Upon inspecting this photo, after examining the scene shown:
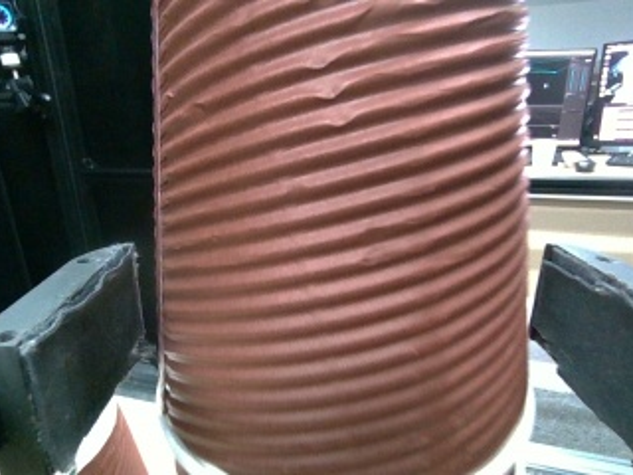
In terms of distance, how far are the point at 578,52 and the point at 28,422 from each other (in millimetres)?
1993

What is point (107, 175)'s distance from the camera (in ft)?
4.38

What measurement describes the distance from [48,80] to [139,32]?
0.961ft

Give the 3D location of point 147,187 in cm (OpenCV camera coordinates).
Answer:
(-53.2, -15.9, 133.0)

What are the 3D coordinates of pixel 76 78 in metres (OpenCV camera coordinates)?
(-0.731, -0.485, 1.272)

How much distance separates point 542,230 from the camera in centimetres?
144.0

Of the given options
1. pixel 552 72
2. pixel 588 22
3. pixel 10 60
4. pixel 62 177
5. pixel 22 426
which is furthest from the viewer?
pixel 588 22

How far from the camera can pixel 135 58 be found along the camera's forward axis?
1.24 m

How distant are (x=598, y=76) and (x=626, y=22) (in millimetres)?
2220

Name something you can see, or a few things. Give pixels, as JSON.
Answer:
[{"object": "ribbed top cup", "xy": [341, 238]}]

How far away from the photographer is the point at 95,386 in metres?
0.07

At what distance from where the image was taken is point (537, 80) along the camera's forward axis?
65.47 inches

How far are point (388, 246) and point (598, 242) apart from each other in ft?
5.31

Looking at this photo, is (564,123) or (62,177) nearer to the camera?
(62,177)

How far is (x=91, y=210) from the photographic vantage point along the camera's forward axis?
54.39 inches

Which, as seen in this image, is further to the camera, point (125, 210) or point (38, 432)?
point (125, 210)

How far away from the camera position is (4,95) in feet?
3.70

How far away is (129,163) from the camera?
4.385ft
